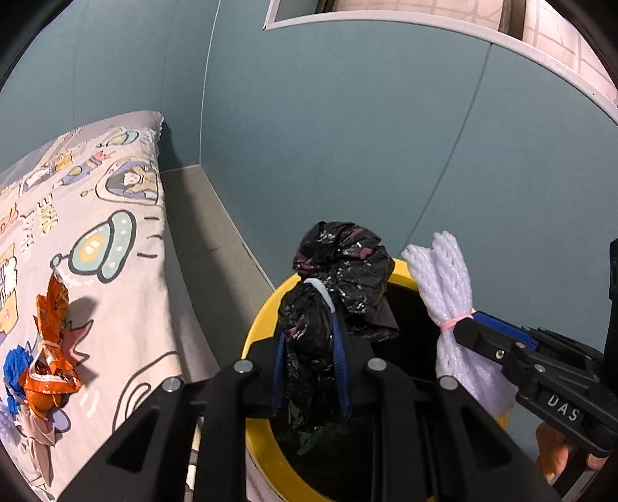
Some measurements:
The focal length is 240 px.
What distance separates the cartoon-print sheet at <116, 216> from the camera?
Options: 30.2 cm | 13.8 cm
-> 30.2 cm
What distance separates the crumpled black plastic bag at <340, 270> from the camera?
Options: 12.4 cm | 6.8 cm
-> 12.4 cm
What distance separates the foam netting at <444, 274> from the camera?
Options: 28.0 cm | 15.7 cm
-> 15.7 cm
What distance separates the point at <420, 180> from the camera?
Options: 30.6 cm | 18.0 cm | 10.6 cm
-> 30.6 cm
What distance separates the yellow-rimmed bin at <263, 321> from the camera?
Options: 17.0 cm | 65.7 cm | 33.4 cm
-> 17.0 cm
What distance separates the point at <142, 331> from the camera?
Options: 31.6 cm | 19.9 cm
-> 19.9 cm
